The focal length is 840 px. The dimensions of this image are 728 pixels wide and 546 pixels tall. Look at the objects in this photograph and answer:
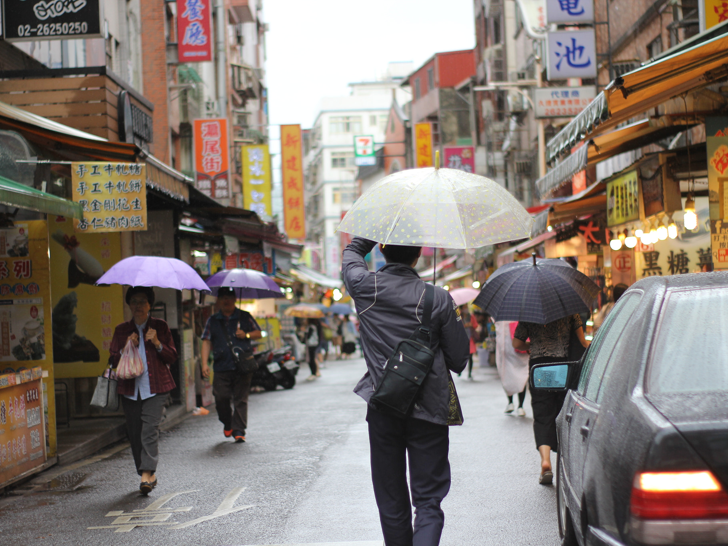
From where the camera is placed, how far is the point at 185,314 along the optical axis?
1467cm

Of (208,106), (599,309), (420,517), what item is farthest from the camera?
(208,106)

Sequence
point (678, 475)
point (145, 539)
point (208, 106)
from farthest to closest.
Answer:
point (208, 106) > point (145, 539) > point (678, 475)

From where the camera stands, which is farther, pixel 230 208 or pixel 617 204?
pixel 230 208

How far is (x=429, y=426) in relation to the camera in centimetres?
414

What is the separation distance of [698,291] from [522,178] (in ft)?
97.8

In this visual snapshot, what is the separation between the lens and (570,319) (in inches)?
288

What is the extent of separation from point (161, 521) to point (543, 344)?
11.2ft

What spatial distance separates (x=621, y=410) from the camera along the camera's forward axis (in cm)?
270

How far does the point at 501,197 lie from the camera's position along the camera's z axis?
473 cm

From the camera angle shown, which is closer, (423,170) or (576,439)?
(576,439)

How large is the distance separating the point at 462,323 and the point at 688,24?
10163mm

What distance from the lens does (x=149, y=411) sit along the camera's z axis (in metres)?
7.49

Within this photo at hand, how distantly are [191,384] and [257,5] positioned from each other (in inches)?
1595

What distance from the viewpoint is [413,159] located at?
60.8 meters

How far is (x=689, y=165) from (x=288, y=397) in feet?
32.0

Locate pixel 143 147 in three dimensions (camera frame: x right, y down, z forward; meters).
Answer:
(-3.74, -2.13, 14.28)

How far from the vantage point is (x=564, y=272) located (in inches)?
282

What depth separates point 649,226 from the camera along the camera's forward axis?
11.4 meters

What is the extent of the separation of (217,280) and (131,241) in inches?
94.5

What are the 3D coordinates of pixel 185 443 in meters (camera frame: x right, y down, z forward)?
(-2.22, 2.12, 10.45)

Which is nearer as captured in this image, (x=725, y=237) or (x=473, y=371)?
(x=725, y=237)

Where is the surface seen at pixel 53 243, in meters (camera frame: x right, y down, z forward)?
(-4.57, -0.43, 12.43)
